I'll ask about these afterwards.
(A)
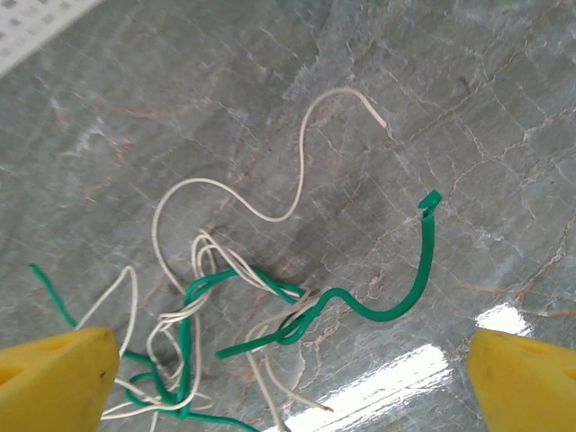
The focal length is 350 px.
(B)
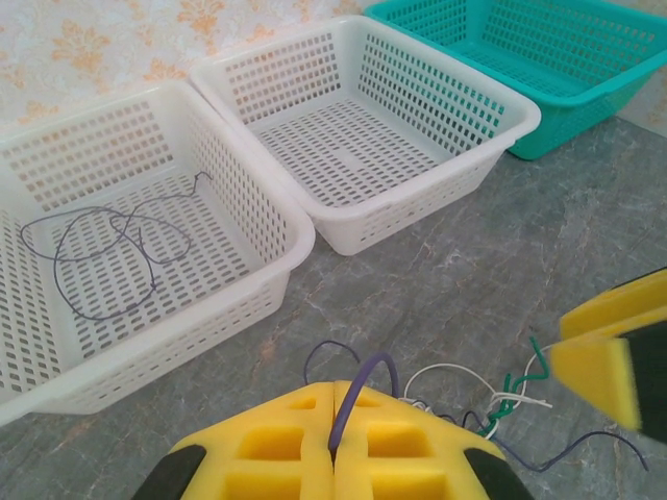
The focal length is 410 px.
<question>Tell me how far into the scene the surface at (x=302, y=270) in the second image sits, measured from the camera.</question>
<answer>About 42.3 centimeters.</answer>
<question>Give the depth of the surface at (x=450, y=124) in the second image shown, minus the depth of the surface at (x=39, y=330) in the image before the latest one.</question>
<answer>27.8 centimeters.</answer>
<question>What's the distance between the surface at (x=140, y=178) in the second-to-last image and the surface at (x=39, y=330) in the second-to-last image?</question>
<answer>About 11.7 centimeters.</answer>
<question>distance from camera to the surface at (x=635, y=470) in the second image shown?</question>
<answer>About 28.7 centimeters.</answer>
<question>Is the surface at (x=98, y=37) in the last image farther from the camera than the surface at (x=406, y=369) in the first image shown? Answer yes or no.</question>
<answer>Yes.</answer>
